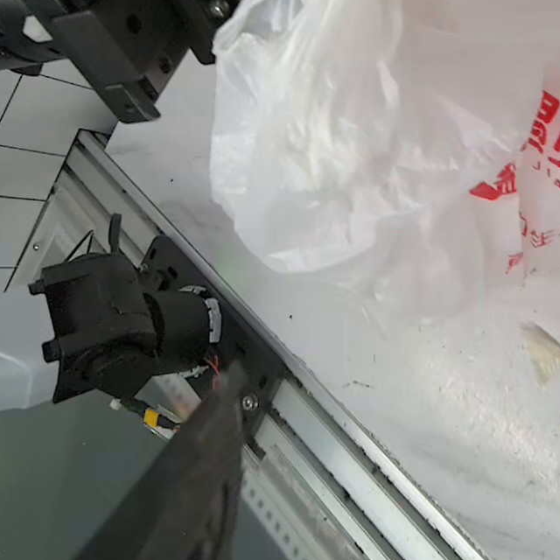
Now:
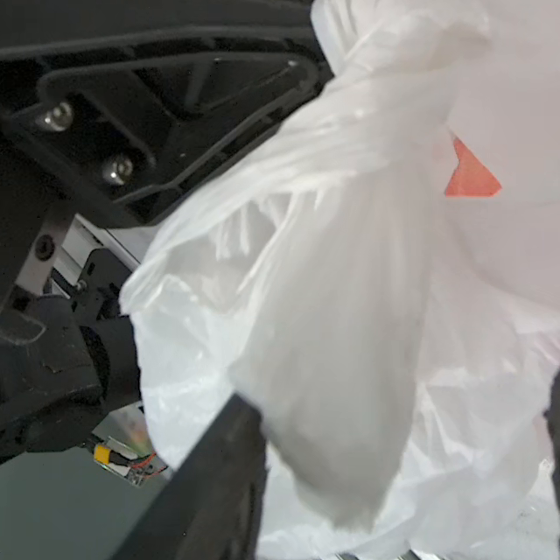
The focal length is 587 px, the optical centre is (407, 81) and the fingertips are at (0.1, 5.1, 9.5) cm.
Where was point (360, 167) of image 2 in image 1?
out of view
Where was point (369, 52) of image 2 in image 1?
out of view
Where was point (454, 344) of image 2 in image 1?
[413, 128]
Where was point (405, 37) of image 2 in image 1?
out of view
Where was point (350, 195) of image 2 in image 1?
out of view
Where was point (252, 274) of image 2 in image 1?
[293, 28]
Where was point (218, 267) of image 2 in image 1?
[273, 35]
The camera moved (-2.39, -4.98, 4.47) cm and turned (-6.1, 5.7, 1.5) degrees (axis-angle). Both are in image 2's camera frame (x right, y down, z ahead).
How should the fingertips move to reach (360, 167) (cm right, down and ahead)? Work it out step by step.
Match in image 1: out of view, so can't triangulate
Depth by eye: about 9.7 cm
Right of the camera = (x - centre x) * depth / focal length = (360 - 407) * 9.7 / 587 = -0.8 cm
Down from the camera = (y - centre y) * depth / focal length = (167 - 81) * 9.7 / 587 = 1.4 cm
Offset = (right, down, depth) - fingertips = (-0.8, 1.4, 9.7) - (0.1, 5.1, 9.5) = (-0.9, -3.7, 0.2) cm
Is that point where the fingertips would close? no
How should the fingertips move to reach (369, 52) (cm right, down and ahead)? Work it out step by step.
Match in image 1: out of view, so can't triangulate
Depth by eye: about 10.9 cm
Right of the camera = (x - centre x) * depth / focal length = (369 - 407) * 10.9 / 587 = -0.7 cm
Down from the camera = (y - centre y) * depth / focal length = (52 - 81) * 10.9 / 587 = -0.5 cm
Offset = (right, down, depth) - fingertips = (-0.7, -0.5, 10.9) - (0.1, 5.1, 9.5) = (-0.8, -5.6, 1.4) cm
Is that point where the fingertips would close? no
